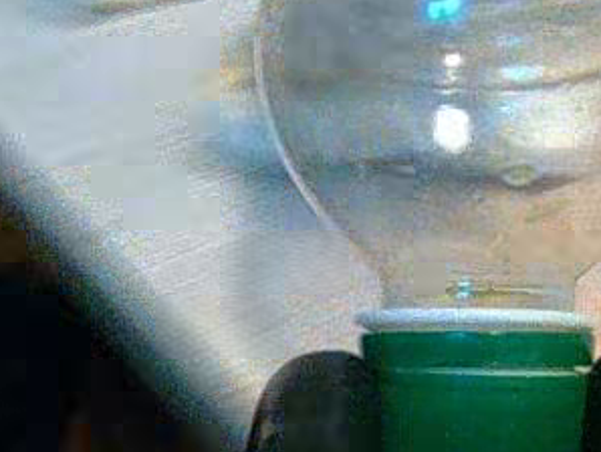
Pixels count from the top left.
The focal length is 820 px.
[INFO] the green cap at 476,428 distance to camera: 8.7 centimetres.
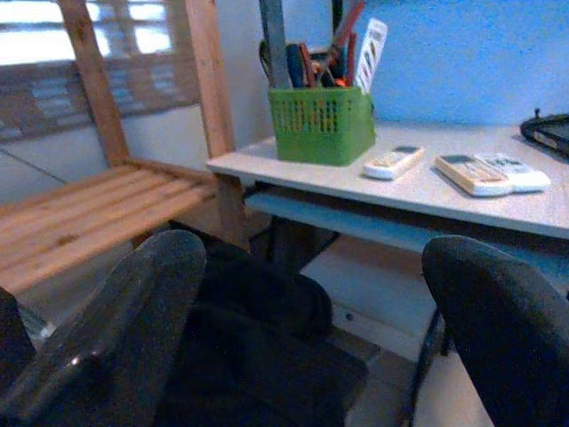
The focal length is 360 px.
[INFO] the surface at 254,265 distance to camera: 51.5 centimetres.
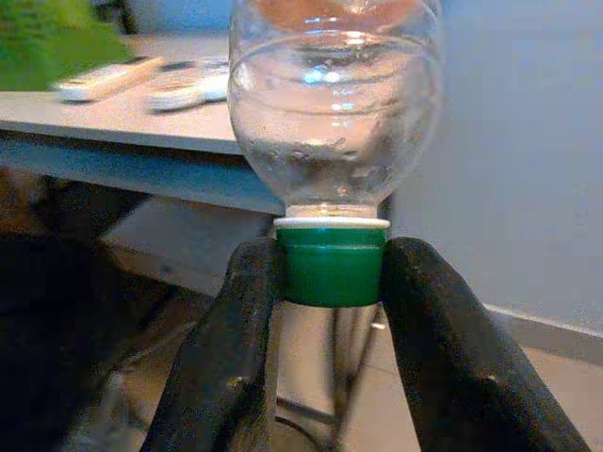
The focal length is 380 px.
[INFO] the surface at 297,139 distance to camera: 9.8 centimetres.
